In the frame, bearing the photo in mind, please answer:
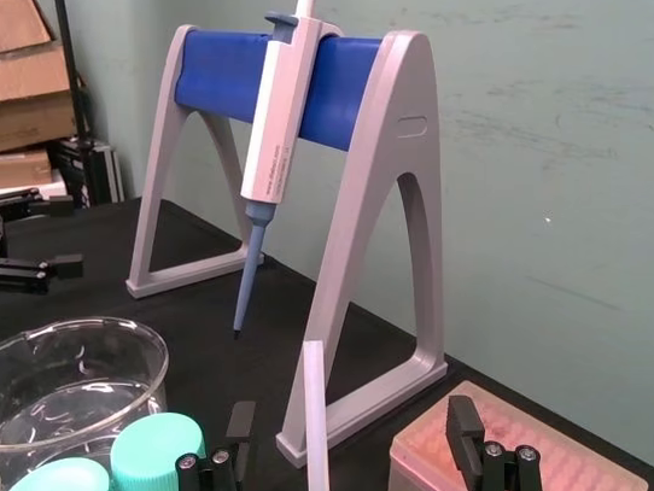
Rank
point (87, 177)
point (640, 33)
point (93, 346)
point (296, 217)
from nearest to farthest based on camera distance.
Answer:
point (93, 346)
point (640, 33)
point (296, 217)
point (87, 177)

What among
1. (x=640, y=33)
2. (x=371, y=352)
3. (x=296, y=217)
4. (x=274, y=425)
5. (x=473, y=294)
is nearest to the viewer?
(x=274, y=425)

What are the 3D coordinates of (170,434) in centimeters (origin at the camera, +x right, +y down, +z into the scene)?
(-6.1, 7.4, 18.4)

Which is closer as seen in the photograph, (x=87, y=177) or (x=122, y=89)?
(x=87, y=177)

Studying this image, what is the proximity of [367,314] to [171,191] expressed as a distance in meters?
1.096

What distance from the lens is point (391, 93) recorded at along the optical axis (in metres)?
0.261

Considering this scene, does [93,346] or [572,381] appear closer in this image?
[93,346]

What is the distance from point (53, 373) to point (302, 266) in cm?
78.8

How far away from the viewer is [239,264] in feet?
1.912

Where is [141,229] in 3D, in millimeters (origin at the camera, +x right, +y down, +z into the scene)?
(-195, -17, 498)

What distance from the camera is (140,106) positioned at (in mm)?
1446

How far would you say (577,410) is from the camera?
0.662m

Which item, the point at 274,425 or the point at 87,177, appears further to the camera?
the point at 87,177

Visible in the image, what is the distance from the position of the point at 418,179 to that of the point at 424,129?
31 millimetres

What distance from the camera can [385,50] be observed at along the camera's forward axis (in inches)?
10.41

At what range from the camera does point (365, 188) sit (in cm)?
27.4

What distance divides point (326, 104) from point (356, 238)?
0.092m

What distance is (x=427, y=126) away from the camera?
290 millimetres

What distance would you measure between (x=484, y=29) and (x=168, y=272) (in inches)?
19.87

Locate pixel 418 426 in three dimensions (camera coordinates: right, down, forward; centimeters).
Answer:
(5.5, 11.0, 28.8)

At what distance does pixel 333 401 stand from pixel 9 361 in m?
0.231

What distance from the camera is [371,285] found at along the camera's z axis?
0.893 m

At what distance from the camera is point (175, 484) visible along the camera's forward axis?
170mm
